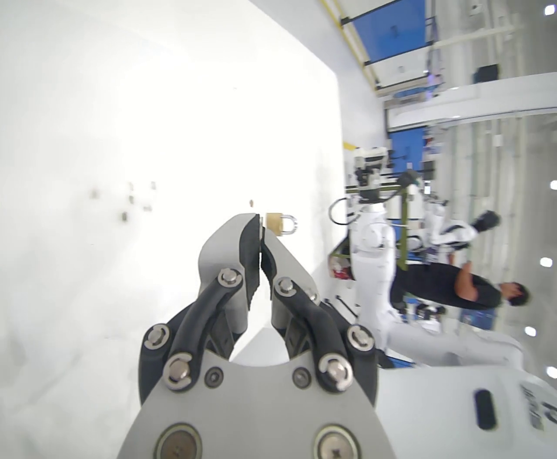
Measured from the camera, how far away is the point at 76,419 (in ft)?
0.557

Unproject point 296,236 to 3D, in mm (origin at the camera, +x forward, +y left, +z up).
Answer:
(508, -81, -11)

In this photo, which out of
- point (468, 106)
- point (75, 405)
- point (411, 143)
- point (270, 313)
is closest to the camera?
point (75, 405)

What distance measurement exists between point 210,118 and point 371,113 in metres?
4.979

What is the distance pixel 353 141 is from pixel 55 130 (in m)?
3.708

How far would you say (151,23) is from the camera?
21.2cm

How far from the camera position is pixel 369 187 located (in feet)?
1.773

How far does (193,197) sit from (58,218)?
138 millimetres

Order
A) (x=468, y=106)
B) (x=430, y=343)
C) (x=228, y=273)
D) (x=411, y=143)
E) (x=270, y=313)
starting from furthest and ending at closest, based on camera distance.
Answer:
(x=411, y=143)
(x=468, y=106)
(x=430, y=343)
(x=270, y=313)
(x=228, y=273)

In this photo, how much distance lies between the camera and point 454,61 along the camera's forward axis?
391.1cm

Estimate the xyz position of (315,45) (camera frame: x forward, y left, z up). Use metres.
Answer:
(2.115, -0.558, 1.988)

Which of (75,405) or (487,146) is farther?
(487,146)

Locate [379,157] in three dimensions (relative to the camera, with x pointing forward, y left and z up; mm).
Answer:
(556, -317, 203)

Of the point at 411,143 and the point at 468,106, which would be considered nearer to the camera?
the point at 468,106

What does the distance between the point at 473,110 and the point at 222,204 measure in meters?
6.022

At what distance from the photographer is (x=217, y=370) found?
61 mm

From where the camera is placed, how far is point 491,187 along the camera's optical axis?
156.71 inches

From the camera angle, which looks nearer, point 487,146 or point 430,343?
point 430,343

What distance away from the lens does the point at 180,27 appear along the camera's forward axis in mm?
242

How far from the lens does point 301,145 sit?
0.511 m

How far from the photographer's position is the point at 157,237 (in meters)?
0.233

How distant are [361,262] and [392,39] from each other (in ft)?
13.965

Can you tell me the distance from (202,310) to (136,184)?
7.46 inches
